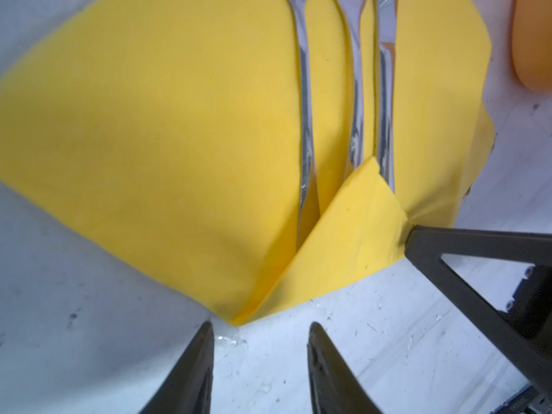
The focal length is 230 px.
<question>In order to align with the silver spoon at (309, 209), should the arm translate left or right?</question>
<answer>Right</answer>
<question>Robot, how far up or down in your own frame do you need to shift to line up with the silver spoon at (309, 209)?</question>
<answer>1.4 inches up</answer>
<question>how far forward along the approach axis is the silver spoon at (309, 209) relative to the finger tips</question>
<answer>~1.5 inches</answer>
